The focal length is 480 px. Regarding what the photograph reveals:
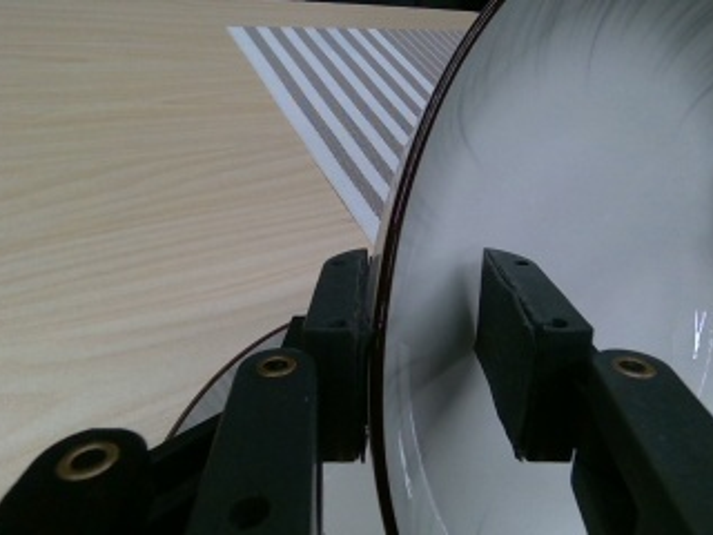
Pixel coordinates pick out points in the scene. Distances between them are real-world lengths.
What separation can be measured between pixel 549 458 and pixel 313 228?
21.1 cm

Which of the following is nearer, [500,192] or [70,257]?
[500,192]

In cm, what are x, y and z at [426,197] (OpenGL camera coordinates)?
(1.4, 1.3, -9.2)

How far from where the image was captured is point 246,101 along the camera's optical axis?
34.2 cm

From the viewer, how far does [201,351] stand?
0.211 meters

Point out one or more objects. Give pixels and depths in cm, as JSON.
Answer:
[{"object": "plate", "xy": [627, 224], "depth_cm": 13.7}]

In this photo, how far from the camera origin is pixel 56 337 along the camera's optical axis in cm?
20.1

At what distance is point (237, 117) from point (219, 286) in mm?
145

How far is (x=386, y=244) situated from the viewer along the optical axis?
0.080 m

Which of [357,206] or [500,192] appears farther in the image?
[357,206]

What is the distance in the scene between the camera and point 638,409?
0.058 metres

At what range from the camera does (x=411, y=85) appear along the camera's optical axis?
0.412m

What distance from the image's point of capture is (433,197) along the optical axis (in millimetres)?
93

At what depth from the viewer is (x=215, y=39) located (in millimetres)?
391

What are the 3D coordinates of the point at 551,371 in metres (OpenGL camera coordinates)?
(0.030, -0.016, -0.071)

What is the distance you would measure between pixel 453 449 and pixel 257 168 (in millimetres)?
237

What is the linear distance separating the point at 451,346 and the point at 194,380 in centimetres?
13.8

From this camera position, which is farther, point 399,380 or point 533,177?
point 533,177
